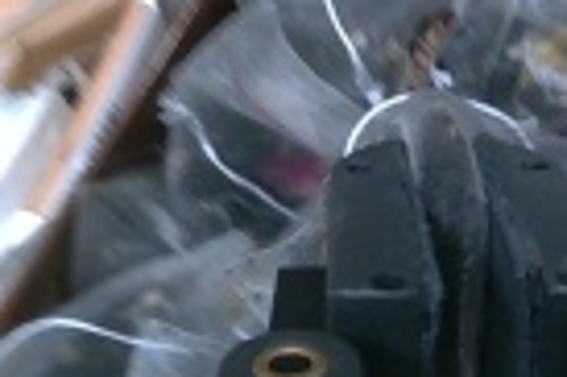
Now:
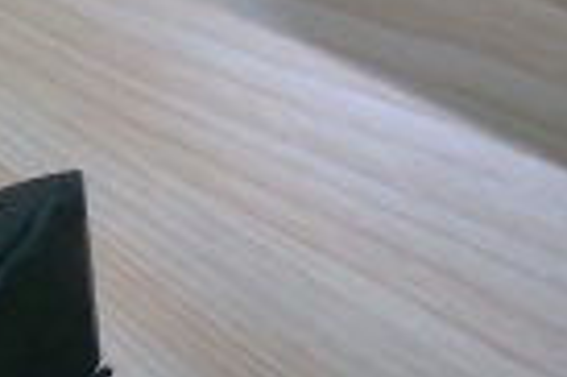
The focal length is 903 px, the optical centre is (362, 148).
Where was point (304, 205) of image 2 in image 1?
out of view
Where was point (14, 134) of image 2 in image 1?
out of view
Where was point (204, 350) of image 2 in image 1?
out of view
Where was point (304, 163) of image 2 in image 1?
out of view
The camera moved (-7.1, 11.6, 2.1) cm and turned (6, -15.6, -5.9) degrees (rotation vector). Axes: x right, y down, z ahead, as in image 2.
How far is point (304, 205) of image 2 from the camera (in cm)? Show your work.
Match in image 1: out of view, so can't triangulate
Estimated depth ~ 14.7 cm
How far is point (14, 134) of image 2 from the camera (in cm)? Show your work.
Match in image 1: out of view, so can't triangulate
Estimated depth ~ 16.9 cm
